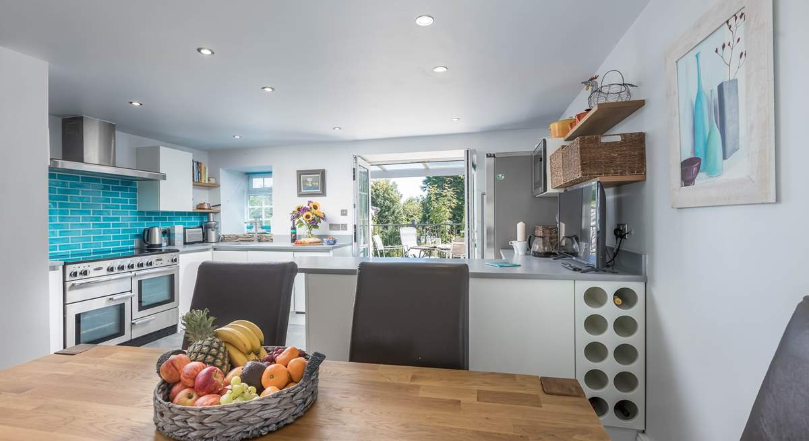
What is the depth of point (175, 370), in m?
0.801
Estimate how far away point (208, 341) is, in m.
0.880
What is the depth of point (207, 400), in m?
0.737
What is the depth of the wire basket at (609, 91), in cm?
201.0
